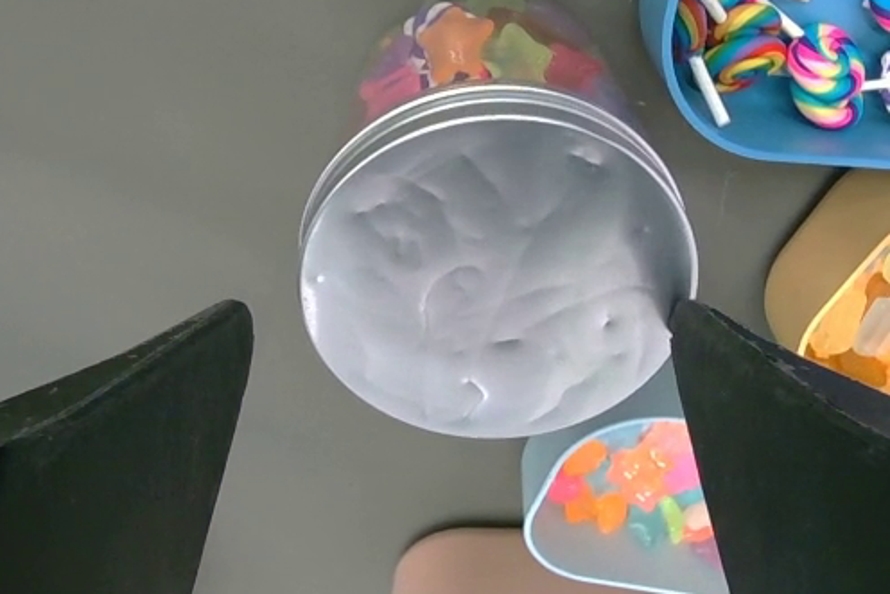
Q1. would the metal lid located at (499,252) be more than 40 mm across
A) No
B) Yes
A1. B) Yes

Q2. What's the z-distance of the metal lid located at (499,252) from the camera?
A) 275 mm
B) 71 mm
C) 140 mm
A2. C) 140 mm

